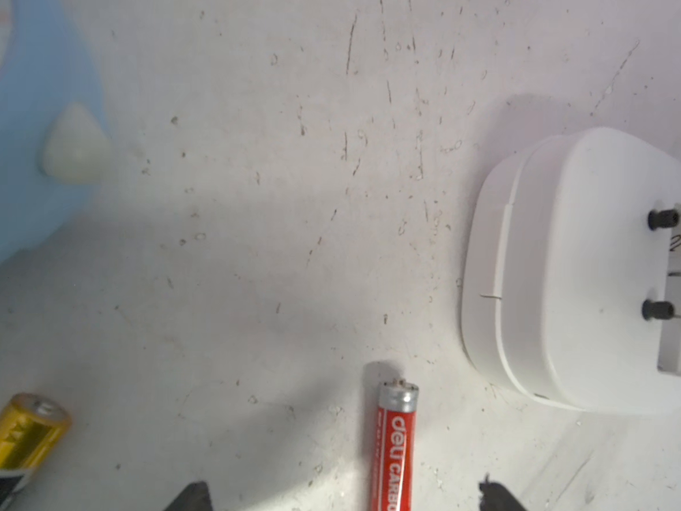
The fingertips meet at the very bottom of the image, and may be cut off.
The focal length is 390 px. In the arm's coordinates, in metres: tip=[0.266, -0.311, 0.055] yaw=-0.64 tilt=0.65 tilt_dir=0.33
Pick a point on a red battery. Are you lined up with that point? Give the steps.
Red battery: pixel (390, 464)
Spot straight below the gripper: (306, 456)
Offset right in the picture ≈ 0.026 m
Offset up in the picture ≈ -0.003 m
Picture right, in the arm's axes = (cos(yaw), sin(yaw)) = (cos(-0.64), sin(-0.64)) = (0.802, -0.597)
Picture up, in the arm's axes = (-sin(yaw), cos(yaw)) = (0.597, 0.802)
Move = offset right * picture right + offset up * picture up = 0.026 * (0.802, -0.597) + (-0.003) * (0.597, 0.802) = (0.019, -0.018) m
New position = tip + move = (0.266, -0.311) + (0.019, -0.018) = (0.285, -0.329) m
Distance to move = sqrt(0.019^2 + (-0.018)^2) = 0.026 m
Lined up (within 0.02 m)? 0.026 >= 0.02, so no
